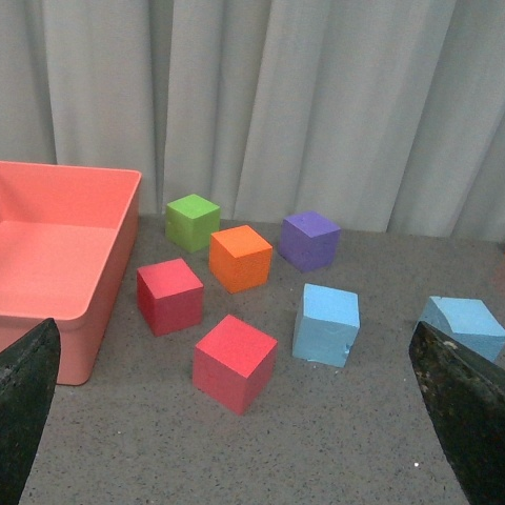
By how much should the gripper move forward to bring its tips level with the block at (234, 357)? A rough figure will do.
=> 9 in
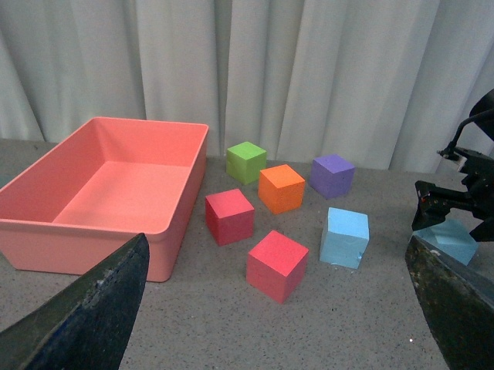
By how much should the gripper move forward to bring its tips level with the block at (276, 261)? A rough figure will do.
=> 8 in
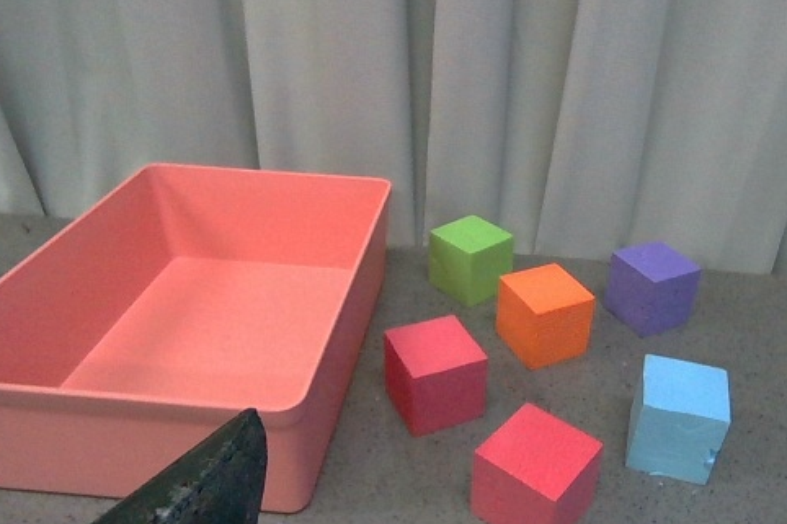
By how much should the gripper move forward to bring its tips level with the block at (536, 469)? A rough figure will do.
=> 8 in
